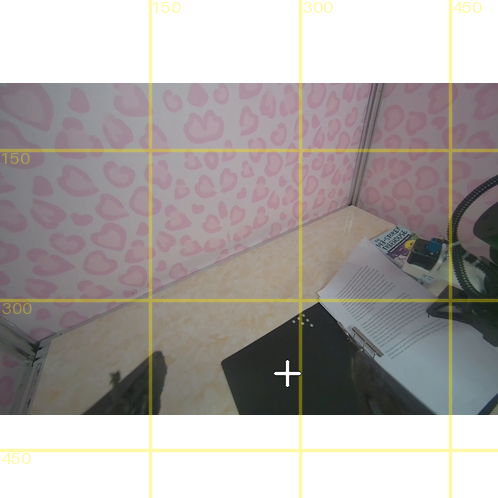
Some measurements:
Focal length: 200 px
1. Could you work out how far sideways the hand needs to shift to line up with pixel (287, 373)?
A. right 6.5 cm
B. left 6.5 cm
A. right 6.5 cm
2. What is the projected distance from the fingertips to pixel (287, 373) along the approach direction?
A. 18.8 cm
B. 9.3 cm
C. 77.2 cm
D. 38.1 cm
A. 18.8 cm
